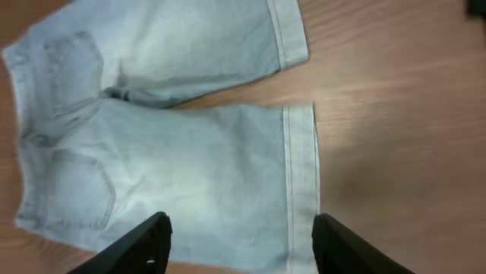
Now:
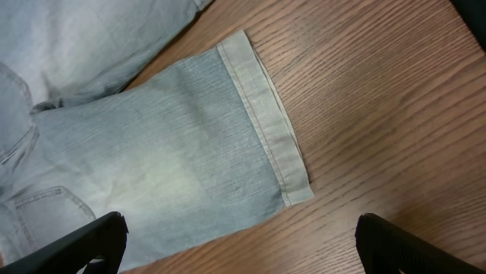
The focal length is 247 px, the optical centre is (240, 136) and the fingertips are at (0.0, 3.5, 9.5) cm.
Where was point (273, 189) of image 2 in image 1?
[281, 251]
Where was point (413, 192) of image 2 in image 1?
out of view
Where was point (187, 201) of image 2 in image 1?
[200, 222]
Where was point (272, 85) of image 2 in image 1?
[318, 163]
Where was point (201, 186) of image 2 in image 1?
[219, 218]
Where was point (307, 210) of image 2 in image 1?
out of view
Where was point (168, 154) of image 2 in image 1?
[200, 177]
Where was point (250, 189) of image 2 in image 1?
[261, 243]
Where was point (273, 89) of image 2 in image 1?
[317, 166]
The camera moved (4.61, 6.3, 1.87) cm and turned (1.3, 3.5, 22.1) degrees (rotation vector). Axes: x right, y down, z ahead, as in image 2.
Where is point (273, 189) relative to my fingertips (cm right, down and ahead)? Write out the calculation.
In image 1: (281, 251)
Lens distortion: small
Without the rotation = (281, 251) rotated by (-1.3, -3.5, -22.1) degrees = (307, 235)
Parallax in y = 235 - 189 = 46 px
Pixels from centre = 235 - 136 = 99 px
Depth = (focal length × move down - pixels from centre × move ahead) / parallax = (247 × 6.3 - 99 × 1.87) / 46 = (1556.1 - 185.13) / 46 = 1370.97 / 46 = 29.8 cm
Right of the camera = (x - centre x) × depth / focal length = (273 - 240) × 29.8 / 247 = 4.0 cm
Down from the camera = (y - centre y) × depth / focal length = (189 - 136) × 29.8 / 247 = 6.4 cm
Offset = (right, down, depth) - fingertips = (4.0, 6.4, 29.8) - (0.0, 3.5, 9.5) = (4.0, 2.9, 20.3) cm
If I closed now, would that point be between the fingertips? no
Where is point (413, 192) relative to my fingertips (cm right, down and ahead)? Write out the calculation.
In image 1: out of view, so can't triangulate
Depth by eye ≈ 25.2 cm
Right of the camera ≈ 17.8 cm
Down from the camera ≈ 5.8 cm
Offset = (right, down, depth) - fingertips = (17.8, 5.8, 25.2) - (0.0, 3.5, 9.5) = (17.8, 2.3, 15.7) cm
If I closed now, would that point be between the fingertips? no
